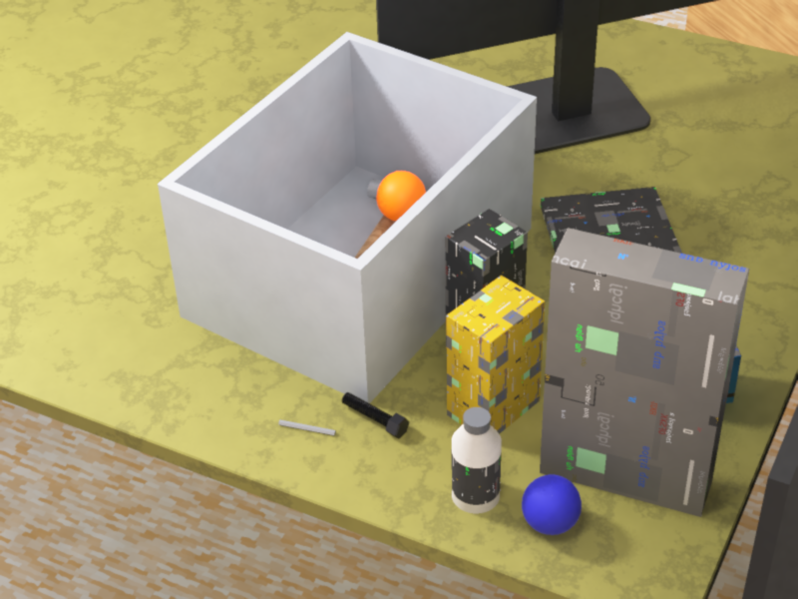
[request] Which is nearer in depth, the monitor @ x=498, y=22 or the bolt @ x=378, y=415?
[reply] the bolt
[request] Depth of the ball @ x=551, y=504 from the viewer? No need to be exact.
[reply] 5 ft
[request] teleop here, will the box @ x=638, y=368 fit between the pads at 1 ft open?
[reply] yes
